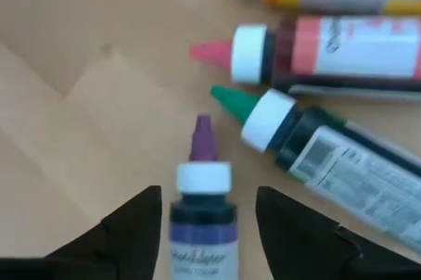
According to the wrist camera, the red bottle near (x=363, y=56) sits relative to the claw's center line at 4.9 cm up.
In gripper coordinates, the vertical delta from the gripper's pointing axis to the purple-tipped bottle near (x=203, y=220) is 1.9 cm down.
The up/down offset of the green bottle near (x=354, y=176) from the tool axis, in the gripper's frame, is 0.3 cm up.
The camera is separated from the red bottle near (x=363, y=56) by 12.5 cm.
